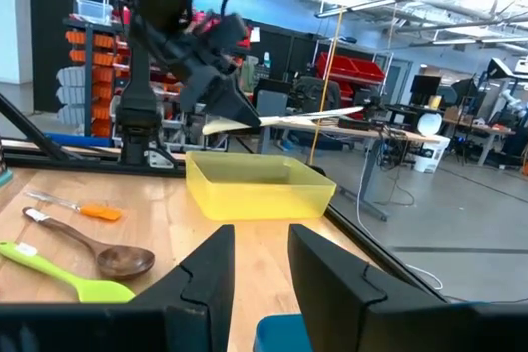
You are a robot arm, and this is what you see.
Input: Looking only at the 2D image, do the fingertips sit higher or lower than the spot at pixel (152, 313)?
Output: Higher.
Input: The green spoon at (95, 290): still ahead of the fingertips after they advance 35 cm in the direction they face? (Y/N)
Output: N.
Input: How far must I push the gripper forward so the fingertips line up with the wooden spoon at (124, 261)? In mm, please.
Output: Approx. 221 mm.
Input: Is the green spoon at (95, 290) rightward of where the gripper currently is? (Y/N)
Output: N.
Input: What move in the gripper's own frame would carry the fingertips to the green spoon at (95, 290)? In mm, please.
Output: Left 144 mm, down 158 mm and forward 165 mm.
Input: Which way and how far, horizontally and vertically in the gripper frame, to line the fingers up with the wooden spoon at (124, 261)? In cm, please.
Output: Left 13.2 cm and down 16.2 cm.
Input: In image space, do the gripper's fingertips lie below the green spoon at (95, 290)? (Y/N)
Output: N.
